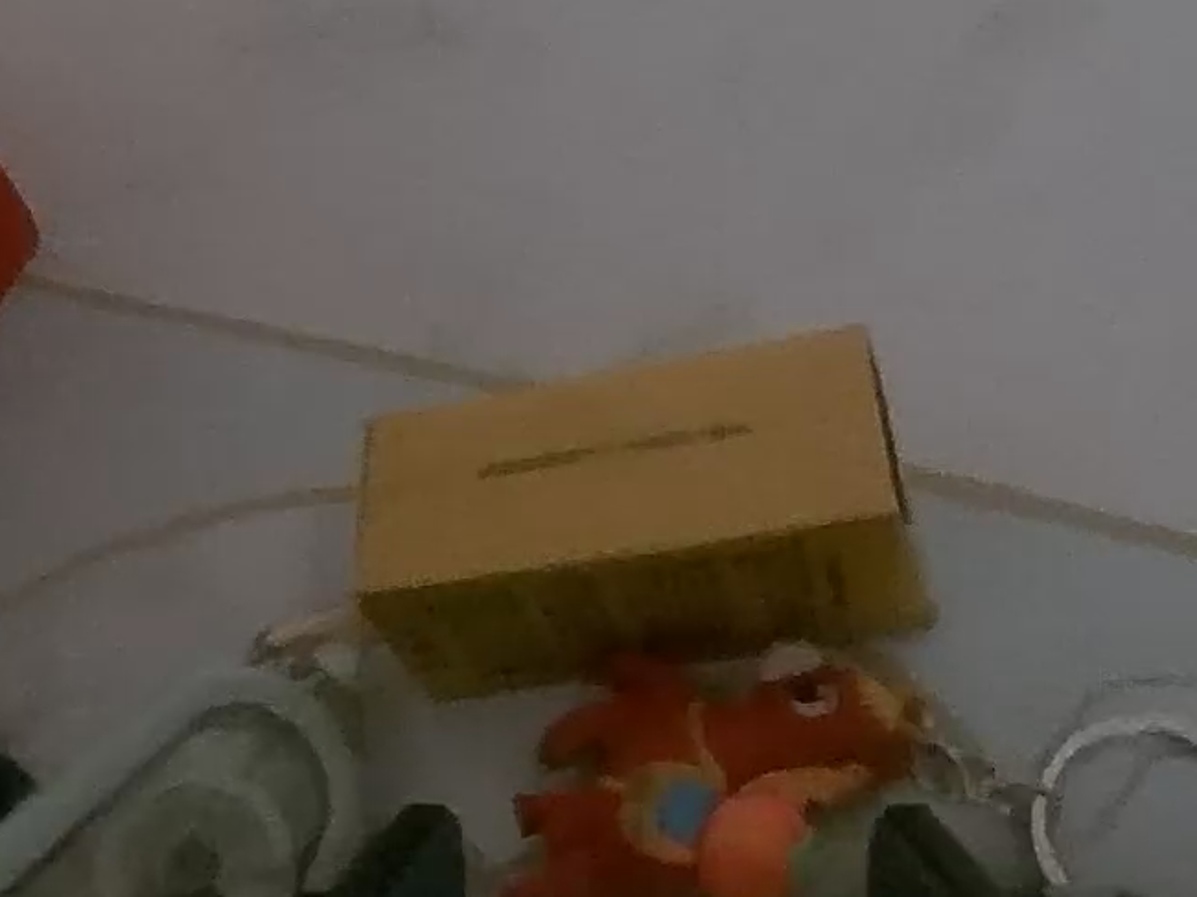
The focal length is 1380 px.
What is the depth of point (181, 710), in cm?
16.8
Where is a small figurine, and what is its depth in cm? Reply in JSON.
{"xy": [702, 794], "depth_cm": 16.4}
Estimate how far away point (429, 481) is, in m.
0.176
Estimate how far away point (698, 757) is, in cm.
16.7
